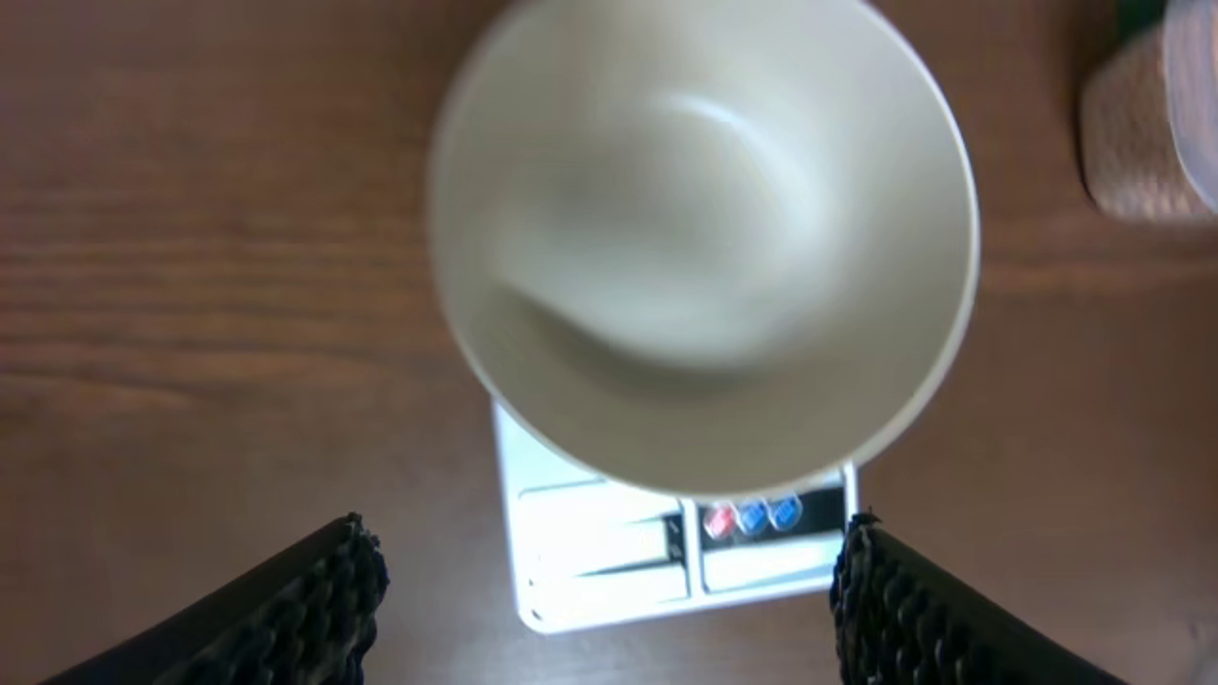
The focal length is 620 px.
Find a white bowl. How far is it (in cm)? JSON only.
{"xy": [705, 198], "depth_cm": 24.7}
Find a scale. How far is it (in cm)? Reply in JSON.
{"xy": [628, 552], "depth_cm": 25.8}
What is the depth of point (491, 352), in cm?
18.1
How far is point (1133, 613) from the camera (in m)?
0.309
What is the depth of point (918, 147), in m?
0.200
